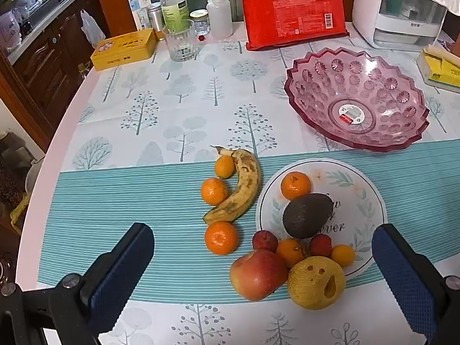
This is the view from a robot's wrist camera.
In this image, is the dark avocado narrower than 5 centimetres?
No.
Which is nearer in depth, the dark avocado or the teal runner?
The dark avocado.
Estimate depth: the yellow box at column 137, row 45. Write numbers in words.
Sixty centimetres.
Tell me the distance from the viewpoint to the spotty banana. Write numbers in words.
Thirty-six centimetres.
